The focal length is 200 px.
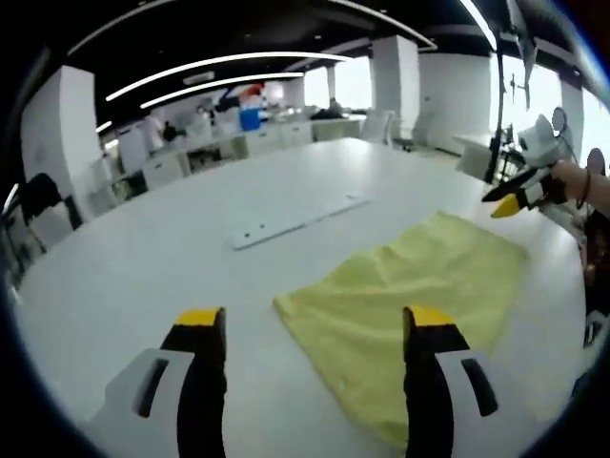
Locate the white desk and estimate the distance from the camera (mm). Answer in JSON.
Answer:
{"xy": [143, 258], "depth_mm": 295}

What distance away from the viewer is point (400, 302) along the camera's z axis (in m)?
0.198

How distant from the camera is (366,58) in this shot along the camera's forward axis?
148.10 inches

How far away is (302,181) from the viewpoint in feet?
1.723

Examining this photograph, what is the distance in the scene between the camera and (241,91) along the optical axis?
4.946 m

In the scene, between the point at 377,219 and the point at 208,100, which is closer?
the point at 377,219

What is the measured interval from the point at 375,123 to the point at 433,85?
2844 millimetres

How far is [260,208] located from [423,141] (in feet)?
11.180

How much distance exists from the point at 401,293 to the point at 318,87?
6592 millimetres

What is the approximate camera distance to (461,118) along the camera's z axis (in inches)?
117.60

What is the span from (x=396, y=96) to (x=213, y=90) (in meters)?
5.129

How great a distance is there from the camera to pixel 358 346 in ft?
0.531

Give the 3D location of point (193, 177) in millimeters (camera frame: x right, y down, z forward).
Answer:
(-467, -187, 685)

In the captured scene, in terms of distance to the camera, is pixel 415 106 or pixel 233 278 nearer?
pixel 233 278

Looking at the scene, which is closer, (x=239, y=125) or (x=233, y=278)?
(x=233, y=278)

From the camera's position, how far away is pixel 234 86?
482.7 cm

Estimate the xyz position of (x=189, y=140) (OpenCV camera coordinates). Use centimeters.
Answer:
(-124.1, -84.9, 163.3)

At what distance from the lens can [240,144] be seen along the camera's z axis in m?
2.131
